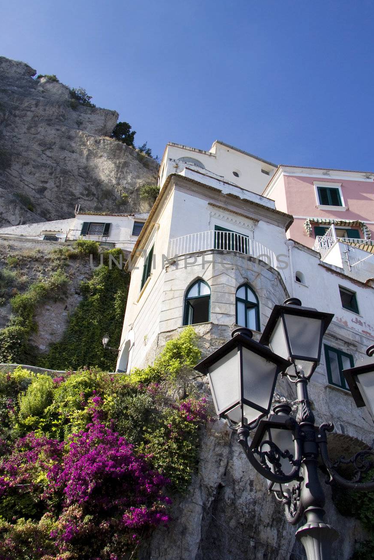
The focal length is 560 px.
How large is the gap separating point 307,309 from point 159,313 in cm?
961

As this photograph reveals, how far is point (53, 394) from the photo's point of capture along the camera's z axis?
43.3ft

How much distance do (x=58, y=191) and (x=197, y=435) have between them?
32452mm

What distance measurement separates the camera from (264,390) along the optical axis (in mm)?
5976

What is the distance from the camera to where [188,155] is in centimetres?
3474

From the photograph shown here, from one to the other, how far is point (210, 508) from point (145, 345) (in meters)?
6.08

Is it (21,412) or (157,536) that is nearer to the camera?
(157,536)

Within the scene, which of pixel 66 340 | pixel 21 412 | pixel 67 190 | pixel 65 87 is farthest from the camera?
pixel 65 87

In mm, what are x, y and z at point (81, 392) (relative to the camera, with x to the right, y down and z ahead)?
(-2392, 2559, 12908)

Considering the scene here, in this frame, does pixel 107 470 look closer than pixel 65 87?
Yes

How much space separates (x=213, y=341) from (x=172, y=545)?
5072 millimetres

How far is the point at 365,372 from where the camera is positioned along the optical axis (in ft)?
19.3

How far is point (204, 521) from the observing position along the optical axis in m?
10.8

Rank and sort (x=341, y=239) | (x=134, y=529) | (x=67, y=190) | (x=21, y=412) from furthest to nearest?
1. (x=67, y=190)
2. (x=341, y=239)
3. (x=21, y=412)
4. (x=134, y=529)

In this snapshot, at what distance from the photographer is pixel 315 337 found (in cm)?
637

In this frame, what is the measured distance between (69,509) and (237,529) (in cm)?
332

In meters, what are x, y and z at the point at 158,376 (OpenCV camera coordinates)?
(-0.68, 2.27, 13.40)

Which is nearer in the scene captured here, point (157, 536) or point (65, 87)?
point (157, 536)

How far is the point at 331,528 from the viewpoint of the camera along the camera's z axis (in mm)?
5528

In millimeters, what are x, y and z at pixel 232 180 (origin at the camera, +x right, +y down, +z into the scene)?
(2854, -6166, 34860)

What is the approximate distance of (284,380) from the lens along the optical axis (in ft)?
46.5

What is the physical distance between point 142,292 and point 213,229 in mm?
3246

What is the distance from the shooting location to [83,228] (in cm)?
3054
